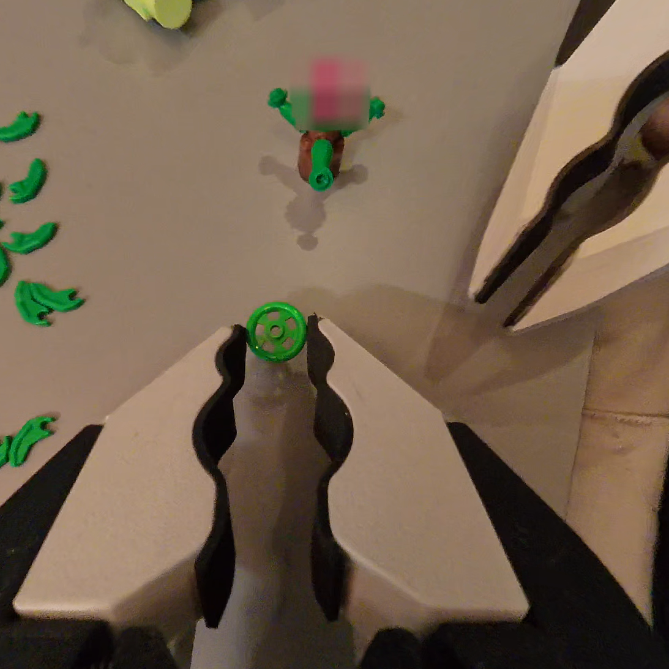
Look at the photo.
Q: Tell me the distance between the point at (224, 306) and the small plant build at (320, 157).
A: Roughly 5.9 centimetres.
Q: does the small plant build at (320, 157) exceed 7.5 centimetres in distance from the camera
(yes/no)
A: Yes.
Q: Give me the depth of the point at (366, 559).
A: Roughly 6.8 centimetres.
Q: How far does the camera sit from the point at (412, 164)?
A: Roughly 20.1 centimetres.
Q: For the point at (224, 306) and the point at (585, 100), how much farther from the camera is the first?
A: Roughly 3.0 centimetres.
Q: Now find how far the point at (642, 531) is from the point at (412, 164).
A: Roughly 15.6 centimetres.
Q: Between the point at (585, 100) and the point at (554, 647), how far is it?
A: Roughly 13.2 centimetres.
